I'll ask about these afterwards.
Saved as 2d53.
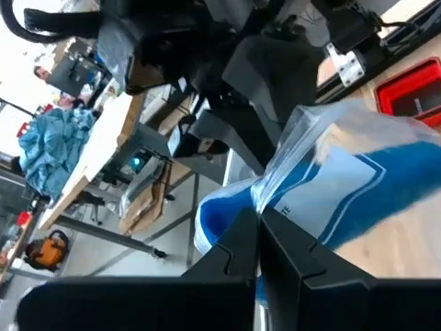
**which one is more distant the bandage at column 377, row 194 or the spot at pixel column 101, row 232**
spot at pixel column 101, row 232

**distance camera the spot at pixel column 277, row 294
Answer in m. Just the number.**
0.08

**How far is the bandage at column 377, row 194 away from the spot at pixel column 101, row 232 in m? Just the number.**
2.57

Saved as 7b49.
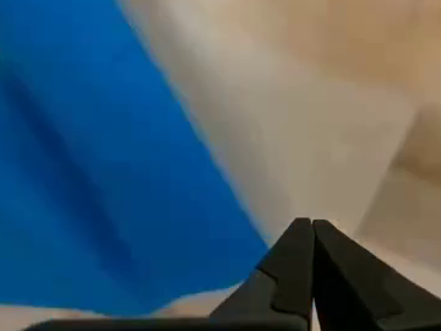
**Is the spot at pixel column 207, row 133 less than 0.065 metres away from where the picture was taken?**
no

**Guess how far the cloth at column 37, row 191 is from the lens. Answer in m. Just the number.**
0.16

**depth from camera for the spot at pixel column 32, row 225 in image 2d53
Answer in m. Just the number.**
4.90

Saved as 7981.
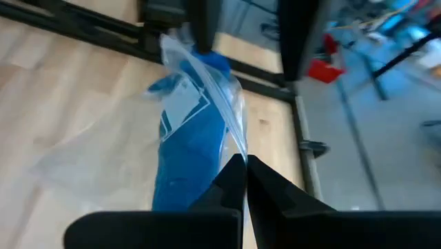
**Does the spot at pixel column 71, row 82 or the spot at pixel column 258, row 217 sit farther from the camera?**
spot at pixel column 71, row 82

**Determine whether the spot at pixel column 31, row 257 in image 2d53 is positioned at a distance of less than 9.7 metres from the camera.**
yes

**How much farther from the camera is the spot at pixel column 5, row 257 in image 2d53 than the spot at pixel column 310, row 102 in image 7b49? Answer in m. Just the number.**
4.83

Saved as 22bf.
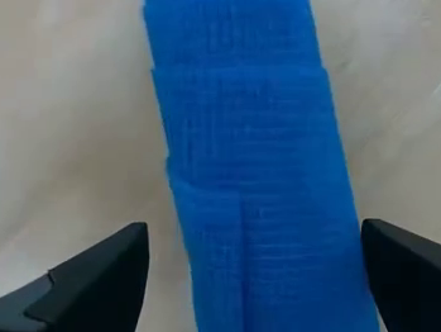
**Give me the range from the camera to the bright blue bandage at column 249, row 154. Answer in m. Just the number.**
0.10

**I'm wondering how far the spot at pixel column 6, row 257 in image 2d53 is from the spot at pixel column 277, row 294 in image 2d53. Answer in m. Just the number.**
6.14

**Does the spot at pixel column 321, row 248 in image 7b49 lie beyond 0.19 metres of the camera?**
no

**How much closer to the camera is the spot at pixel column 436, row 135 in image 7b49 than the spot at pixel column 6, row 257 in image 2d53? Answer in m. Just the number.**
4.81

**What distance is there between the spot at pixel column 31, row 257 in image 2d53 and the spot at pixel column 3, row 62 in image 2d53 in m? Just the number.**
3.17

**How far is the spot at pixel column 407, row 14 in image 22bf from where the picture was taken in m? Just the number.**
0.11

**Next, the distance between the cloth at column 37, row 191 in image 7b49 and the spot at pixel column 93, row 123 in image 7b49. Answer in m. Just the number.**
0.04

